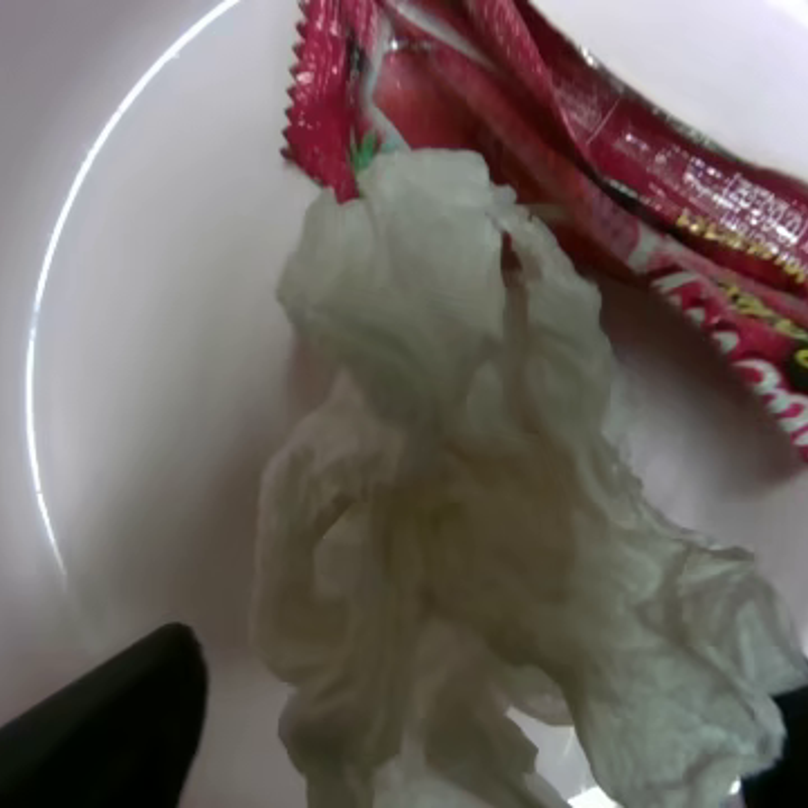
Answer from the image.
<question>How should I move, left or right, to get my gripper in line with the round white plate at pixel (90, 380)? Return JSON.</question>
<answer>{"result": "left"}</answer>
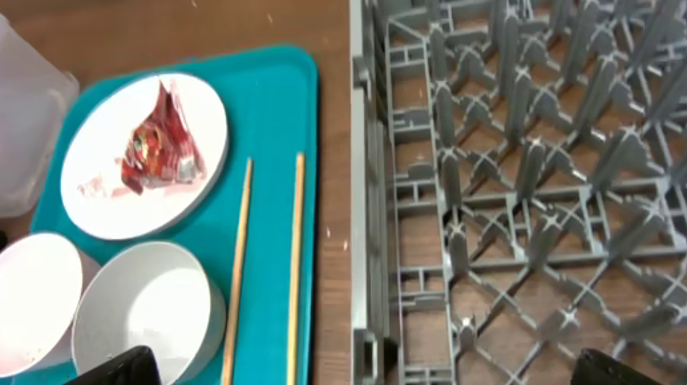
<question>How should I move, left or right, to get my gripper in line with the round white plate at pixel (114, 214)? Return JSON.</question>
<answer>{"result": "left"}</answer>
